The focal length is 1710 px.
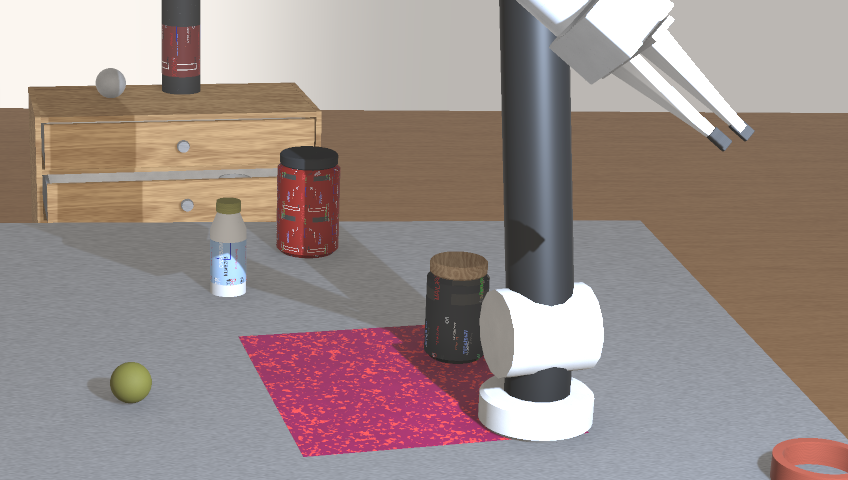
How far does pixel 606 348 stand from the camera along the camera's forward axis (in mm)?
1980

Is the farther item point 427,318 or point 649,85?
point 427,318

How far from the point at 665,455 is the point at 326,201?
28.05 inches

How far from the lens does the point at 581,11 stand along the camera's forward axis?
4.294 ft

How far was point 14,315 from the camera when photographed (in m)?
2.008

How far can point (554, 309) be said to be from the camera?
1.698 m

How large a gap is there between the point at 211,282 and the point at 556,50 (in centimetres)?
84.4

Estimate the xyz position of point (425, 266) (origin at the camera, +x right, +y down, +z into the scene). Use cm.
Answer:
(0.2, 3.5, 225.0)

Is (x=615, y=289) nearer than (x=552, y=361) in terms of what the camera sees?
No

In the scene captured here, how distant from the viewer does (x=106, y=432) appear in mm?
1694

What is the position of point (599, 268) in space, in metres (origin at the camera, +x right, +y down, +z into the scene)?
(0.234, 0.038, 2.272)

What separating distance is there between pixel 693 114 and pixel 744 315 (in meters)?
3.045

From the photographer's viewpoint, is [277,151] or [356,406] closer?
[356,406]

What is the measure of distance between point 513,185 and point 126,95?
2.297m

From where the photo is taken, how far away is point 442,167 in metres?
5.662

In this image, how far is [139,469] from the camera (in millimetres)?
1615

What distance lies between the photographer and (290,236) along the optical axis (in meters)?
2.254
